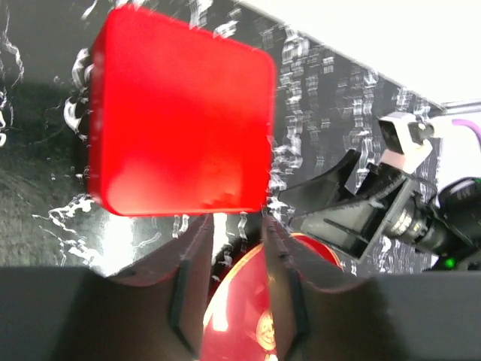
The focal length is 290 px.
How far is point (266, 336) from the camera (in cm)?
44.6
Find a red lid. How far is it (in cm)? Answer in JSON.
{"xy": [237, 320], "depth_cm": 41.3}
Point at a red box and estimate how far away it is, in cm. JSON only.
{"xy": [183, 99], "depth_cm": 27.9}
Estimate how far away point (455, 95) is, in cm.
76.2
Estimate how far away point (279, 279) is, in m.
0.09
